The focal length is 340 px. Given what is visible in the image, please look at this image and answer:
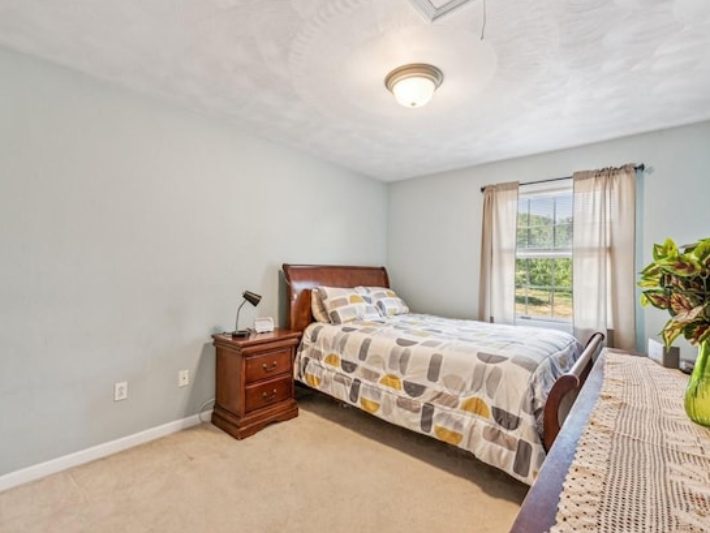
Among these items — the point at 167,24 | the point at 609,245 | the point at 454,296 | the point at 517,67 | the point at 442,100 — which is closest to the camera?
the point at 167,24

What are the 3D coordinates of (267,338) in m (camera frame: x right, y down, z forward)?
(-0.67, 0.55, 2.61)

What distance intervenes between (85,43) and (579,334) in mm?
4137

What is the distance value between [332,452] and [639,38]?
2.88m

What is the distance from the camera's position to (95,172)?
214cm

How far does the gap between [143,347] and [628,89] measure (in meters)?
3.64

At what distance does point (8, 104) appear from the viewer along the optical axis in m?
1.85

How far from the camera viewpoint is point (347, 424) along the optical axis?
2658mm

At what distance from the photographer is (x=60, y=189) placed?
201cm

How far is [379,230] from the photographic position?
4488mm

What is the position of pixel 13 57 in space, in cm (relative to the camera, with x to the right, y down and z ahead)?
(-188, -115, 187)

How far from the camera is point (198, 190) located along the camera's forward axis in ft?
8.62

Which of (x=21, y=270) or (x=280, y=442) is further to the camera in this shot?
(x=280, y=442)

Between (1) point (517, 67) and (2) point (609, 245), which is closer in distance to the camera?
(1) point (517, 67)

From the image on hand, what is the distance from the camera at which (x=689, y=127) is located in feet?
8.98

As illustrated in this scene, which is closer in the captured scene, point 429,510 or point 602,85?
point 429,510

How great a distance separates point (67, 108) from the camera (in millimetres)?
2038

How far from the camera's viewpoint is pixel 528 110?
2514 mm

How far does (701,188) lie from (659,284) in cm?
245

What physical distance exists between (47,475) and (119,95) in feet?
7.72

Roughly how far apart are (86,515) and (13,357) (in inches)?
37.1

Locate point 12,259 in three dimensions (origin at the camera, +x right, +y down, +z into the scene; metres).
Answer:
(-1.89, -0.03, 1.85)

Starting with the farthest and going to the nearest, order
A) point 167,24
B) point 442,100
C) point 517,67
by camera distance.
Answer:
point 442,100
point 517,67
point 167,24
